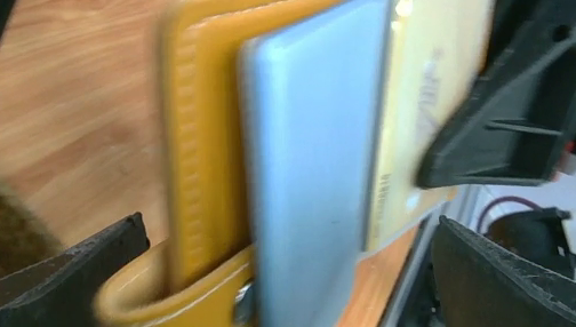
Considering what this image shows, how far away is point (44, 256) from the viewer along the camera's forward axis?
0.223 metres

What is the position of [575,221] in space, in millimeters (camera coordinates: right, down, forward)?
(263, 53, 444)

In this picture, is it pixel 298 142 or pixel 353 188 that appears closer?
pixel 298 142

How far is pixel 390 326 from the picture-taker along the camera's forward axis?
45.7 cm

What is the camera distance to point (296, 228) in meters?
0.109

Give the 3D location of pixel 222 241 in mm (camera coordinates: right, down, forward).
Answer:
(-13, 15, 96)

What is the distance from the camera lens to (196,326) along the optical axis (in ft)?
0.291

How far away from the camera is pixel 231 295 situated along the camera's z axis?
96 mm

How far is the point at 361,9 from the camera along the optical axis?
113mm

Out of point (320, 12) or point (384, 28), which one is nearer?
point (320, 12)

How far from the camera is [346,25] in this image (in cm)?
10.8

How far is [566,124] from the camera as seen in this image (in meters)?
0.207

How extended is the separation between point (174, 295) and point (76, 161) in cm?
24.8

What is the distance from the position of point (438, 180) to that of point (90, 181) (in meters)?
0.222

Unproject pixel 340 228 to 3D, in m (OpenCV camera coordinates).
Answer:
(0.014, 0.018, 0.136)

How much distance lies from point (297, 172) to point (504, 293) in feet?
0.157

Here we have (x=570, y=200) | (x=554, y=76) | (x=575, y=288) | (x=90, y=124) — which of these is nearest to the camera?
(x=575, y=288)

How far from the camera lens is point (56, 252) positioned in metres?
0.218

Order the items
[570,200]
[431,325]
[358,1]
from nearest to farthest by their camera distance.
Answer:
1. [358,1]
2. [431,325]
3. [570,200]

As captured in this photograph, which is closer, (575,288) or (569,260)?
(575,288)

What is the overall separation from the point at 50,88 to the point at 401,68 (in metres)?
0.256

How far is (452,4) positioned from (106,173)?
0.800 ft
